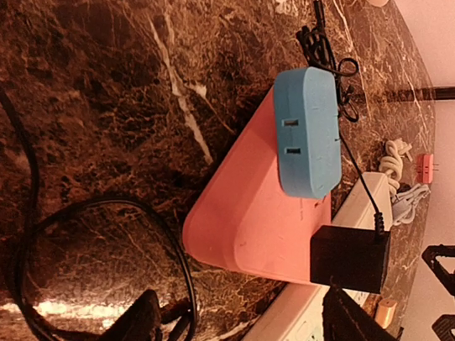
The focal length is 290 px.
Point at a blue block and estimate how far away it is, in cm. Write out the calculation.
Location: (304, 91)
Edge pixels: (303, 68), (312, 197)
Apparent size = sqrt((312 - 303)^2 + (197 - 68)^2) = 129 px
Real size ≈ 5.9 cm
Distance = focal length * real size / apparent size = 290 * 5.9 / 129 = 13.3 cm
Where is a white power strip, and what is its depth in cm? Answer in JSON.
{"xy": [290, 326], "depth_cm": 17.8}
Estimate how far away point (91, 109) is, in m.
0.117
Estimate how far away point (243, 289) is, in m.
0.185
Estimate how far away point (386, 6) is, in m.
0.391
